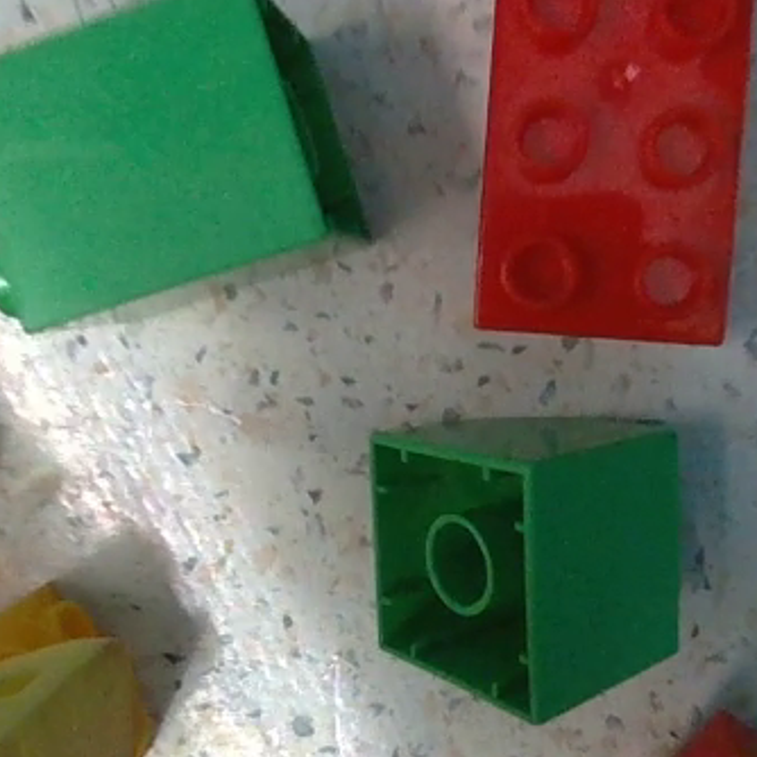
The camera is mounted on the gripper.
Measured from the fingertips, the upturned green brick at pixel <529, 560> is 1.5 centimetres away.
